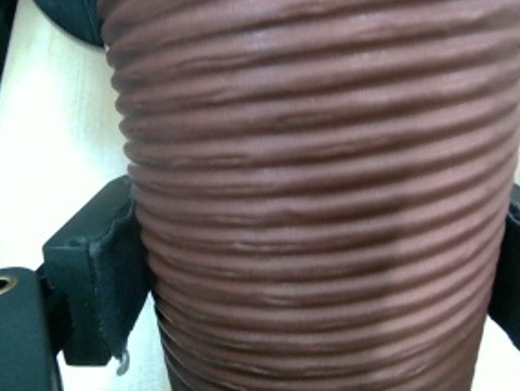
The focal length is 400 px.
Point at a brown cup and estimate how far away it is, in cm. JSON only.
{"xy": [323, 81], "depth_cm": 4.6}
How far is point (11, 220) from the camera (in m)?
0.191
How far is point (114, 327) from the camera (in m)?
0.069
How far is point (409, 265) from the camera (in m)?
0.055
